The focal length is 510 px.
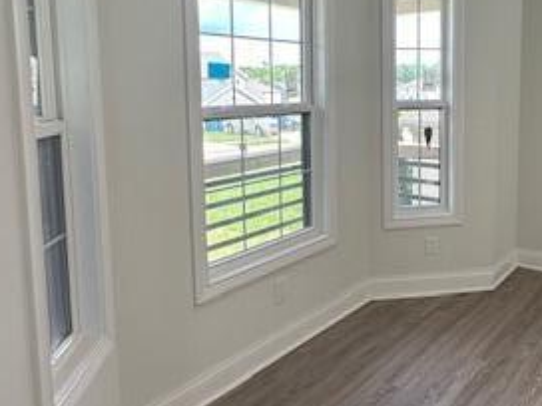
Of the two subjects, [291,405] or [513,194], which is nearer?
[291,405]

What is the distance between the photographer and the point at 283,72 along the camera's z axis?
9.73ft

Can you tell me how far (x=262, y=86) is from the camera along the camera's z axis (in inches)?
113

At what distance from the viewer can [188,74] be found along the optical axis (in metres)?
2.40

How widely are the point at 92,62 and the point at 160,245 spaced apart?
0.84 m

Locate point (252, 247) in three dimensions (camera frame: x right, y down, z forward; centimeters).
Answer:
(-7, 23, 298)

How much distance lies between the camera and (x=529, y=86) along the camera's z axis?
369 centimetres

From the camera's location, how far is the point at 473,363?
9.10 feet

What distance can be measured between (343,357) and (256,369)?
0.48 metres

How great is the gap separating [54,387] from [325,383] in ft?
4.31

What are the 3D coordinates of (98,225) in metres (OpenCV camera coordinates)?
(-0.61, 0.06, 2.14)

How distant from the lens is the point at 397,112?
346cm

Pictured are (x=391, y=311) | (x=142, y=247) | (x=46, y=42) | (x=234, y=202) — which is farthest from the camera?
(x=391, y=311)

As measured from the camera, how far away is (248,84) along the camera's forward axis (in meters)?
2.79

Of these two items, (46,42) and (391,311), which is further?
(391,311)

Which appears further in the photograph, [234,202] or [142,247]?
[234,202]

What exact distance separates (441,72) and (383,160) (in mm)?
782

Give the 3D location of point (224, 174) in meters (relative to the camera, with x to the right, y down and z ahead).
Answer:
(-0.21, -0.17, 2.79)

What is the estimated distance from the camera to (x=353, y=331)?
3.28m

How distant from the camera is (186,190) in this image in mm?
2505

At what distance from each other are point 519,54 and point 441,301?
2017 mm

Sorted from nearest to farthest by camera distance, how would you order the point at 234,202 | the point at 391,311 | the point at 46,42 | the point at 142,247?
the point at 46,42 < the point at 142,247 < the point at 234,202 < the point at 391,311

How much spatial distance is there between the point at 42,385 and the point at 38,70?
3.28 ft
